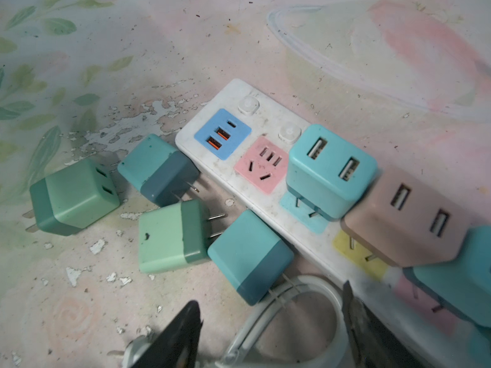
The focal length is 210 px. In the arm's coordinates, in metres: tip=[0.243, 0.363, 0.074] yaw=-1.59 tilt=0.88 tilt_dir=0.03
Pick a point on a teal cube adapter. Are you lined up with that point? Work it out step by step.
Teal cube adapter: at (331, 173)
Going straight down, the gripper lands at: (273, 301)
Error right in the image ≈ 0.031 m
Error up in the image ≈ 0.056 m
Image right, in the arm's axes = (cos(yaw), sin(yaw)) = (cos(-1.59), sin(-1.59)) = (-0.019, -1.000)
Image up, in the arm's axes = (-sin(yaw), cos(yaw)) = (1.000, -0.019)
Move = error right * image right + error up * image up = 0.031 * (-0.019, -1.000) + 0.056 * (1.000, -0.019) = (0.055, -0.032) m
New position = tip + move = (0.243, 0.363) + (0.055, -0.032) = (0.298, 0.331) m
Distance to move = sqrt(0.055^2 + (-0.032)^2) = 0.064 m
Lined up (within 0.02 m)? 0.064 >= 0.02, so no
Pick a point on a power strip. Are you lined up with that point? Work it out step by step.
Power strip: at (274, 124)
Going straight down, the gripper lands at: (273, 301)
Error right in the image ≈ 0.005 m
Error up in the image ≈ 0.121 m
Image right, in the arm's axes = (cos(yaw), sin(yaw)) = (cos(-1.59), sin(-1.59)) = (-0.019, -1.000)
Image up, in the arm's axes = (-sin(yaw), cos(yaw)) = (1.000, -0.019)
Move = error right * image right + error up * image up = 0.005 * (-0.019, -1.000) + 0.121 * (1.000, -0.019) = (0.121, -0.007) m
New position = tip + move = (0.243, 0.363) + (0.121, -0.007) = (0.364, 0.356) m
Distance to move = sqrt(0.121^2 + (-0.007)^2) = 0.121 m
Lined up (within 0.02 m)? 0.121 >= 0.02, so no
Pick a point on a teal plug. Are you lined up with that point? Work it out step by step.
Teal plug: at (250, 253)
Going straight down, the gripper lands at: (273, 301)
Error right in the image ≈ -0.015 m
Error up in the image ≈ 0.029 m
Image right, in the arm's axes = (cos(yaw), sin(yaw)) = (cos(-1.59), sin(-1.59)) = (-0.019, -1.000)
Image up, in the arm's axes = (-sin(yaw), cos(yaw)) = (1.000, -0.019)
Move = error right * image right + error up * image up = -0.015 * (-0.019, -1.000) + 0.029 * (1.000, -0.019) = (0.029, 0.014) m
New position = tip + move = (0.243, 0.363) + (0.029, 0.014) = (0.272, 0.377) m
Distance to move = sqrt(0.029^2 + 0.014^2) = 0.032 m
Lined up (within 0.02 m)? 0.032 >= 0.02, so no
